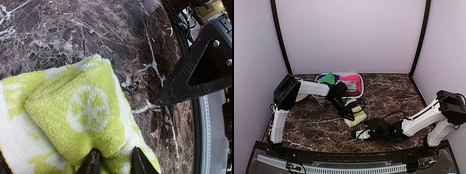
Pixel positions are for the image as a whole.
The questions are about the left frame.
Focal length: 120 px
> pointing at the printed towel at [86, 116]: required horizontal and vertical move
You'd go 17 millimetres left and 46 millimetres up.
